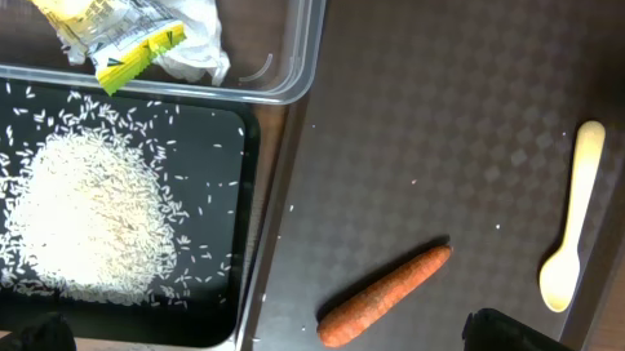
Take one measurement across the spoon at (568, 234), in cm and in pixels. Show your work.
Actual size ≈ 16.4 cm
Edge pixels: (550, 309), (597, 121)
Apparent size = √((597 − 550)² + (309 − 121)²) = 194 px
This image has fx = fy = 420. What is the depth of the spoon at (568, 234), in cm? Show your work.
Depth = focal length × actual size ÷ apparent size = 420 × 16.4 ÷ 194 = 35.5 cm
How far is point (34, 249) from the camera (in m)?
0.33
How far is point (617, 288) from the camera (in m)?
0.37
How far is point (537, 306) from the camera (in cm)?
36.8
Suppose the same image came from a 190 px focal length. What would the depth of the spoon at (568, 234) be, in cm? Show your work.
Depth = focal length × actual size ÷ apparent size = 190 × 16.4 ÷ 194 = 16.1 cm
